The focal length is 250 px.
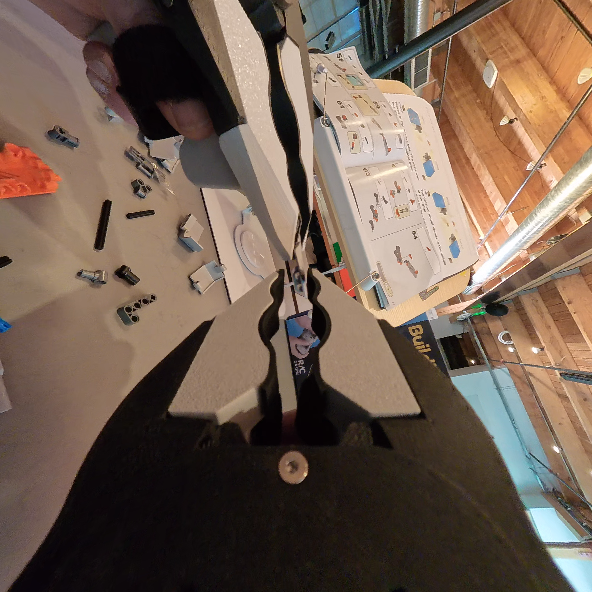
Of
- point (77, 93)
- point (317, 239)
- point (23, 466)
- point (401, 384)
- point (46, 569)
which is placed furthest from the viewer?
point (317, 239)

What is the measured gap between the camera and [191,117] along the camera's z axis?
0.102m

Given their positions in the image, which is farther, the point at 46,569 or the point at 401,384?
the point at 401,384

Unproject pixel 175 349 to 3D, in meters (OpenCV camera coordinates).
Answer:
(-0.040, 0.017, 0.082)

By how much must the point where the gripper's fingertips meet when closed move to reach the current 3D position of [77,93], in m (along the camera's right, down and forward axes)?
(-0.184, -0.155, 0.056)

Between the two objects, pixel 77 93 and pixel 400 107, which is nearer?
pixel 77 93

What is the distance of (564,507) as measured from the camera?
4671 mm

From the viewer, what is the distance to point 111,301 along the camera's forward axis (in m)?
0.183

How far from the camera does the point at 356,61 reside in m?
0.356

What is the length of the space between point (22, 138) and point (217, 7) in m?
0.173

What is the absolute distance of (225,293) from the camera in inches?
12.39

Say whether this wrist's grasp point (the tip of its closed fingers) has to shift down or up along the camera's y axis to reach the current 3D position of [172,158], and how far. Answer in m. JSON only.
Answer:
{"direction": "up", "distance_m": 0.136}

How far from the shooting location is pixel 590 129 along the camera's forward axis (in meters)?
2.670

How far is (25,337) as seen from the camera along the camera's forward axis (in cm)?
13.6

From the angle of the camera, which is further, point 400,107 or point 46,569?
point 400,107

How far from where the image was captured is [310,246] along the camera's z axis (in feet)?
6.588

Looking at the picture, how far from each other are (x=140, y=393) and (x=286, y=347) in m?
0.363

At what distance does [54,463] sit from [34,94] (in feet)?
0.802

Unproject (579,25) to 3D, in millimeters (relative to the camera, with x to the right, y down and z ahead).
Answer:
(2687, -2567, 2356)

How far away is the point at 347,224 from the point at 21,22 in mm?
312

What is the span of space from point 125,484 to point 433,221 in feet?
1.418

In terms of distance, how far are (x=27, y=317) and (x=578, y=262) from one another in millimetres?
4751

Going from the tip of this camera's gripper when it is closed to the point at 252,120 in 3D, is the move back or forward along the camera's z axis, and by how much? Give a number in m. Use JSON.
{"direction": "back", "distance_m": 0.057}

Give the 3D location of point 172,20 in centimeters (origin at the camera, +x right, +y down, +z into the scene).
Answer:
(-3.8, -8.6, 7.7)

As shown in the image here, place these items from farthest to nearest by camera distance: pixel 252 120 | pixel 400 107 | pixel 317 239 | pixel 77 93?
pixel 317 239 > pixel 400 107 > pixel 77 93 > pixel 252 120

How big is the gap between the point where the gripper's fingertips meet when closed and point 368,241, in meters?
0.175

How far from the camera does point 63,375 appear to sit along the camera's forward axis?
0.477 ft
